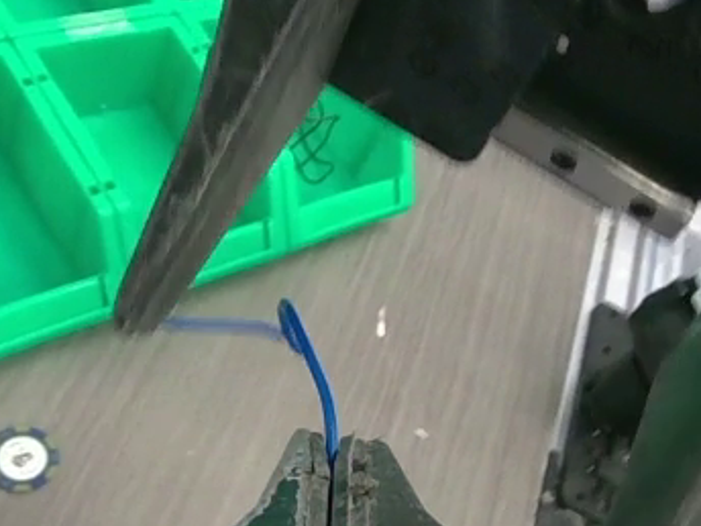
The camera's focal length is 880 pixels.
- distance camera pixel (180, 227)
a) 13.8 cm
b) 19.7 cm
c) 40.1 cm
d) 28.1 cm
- a
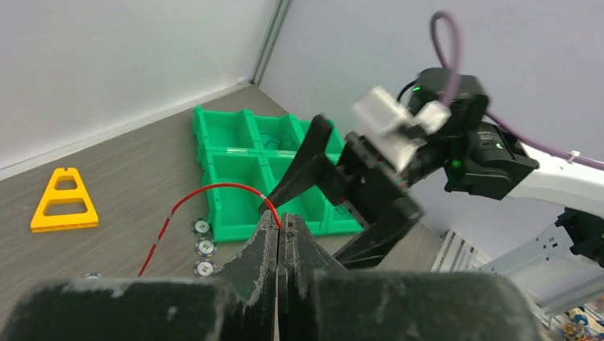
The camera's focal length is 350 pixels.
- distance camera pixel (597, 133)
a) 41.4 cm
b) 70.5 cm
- b
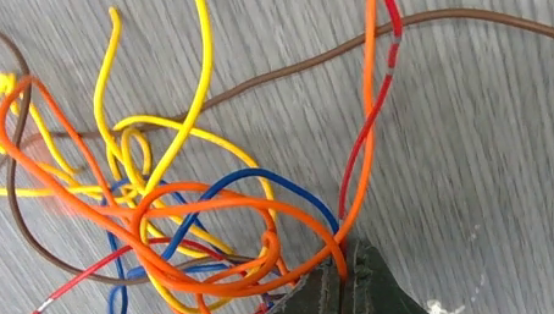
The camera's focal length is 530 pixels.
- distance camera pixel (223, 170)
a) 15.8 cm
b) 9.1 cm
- a
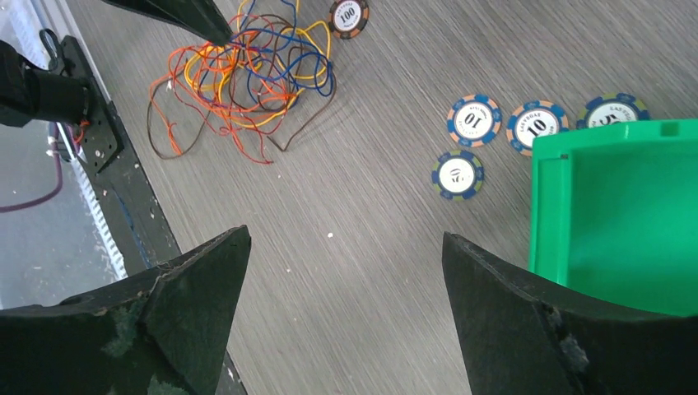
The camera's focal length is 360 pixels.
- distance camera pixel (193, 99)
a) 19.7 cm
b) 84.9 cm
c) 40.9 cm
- c
